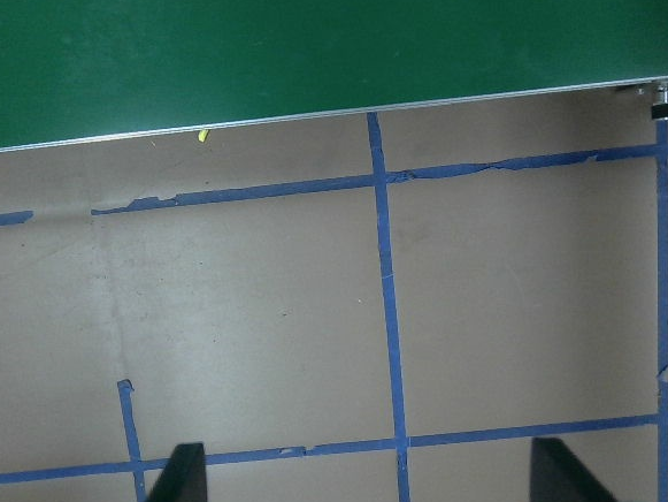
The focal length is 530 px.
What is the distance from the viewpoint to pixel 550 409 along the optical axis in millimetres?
484

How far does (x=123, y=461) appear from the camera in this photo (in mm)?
491

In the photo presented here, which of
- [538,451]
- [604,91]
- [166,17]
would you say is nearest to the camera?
[538,451]

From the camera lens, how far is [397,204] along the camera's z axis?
1.507 feet

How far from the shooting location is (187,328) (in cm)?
47.4

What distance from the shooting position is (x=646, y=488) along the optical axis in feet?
1.62

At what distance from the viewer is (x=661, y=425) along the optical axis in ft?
1.59

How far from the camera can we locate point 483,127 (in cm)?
45.1

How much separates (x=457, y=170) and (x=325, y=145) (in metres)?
0.11

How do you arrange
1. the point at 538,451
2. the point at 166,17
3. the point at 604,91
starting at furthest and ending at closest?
the point at 604,91
the point at 166,17
the point at 538,451

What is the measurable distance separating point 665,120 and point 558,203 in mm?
110

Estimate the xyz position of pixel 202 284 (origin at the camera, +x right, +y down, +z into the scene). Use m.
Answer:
(-0.116, 0.030, 0.469)

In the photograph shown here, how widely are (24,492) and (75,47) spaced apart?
1.335 feet

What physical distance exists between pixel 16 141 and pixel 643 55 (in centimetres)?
44.8

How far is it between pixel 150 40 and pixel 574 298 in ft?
1.32

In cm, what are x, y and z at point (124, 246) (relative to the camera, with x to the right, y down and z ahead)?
(-18.4, -0.3, 46.4)

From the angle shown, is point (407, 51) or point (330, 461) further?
point (330, 461)

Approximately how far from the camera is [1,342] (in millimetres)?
475

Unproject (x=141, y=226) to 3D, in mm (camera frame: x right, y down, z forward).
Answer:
(-167, -22, 462)

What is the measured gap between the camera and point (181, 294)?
0.47 metres

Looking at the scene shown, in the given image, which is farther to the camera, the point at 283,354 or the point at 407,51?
the point at 283,354

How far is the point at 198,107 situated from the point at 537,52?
0.788 feet
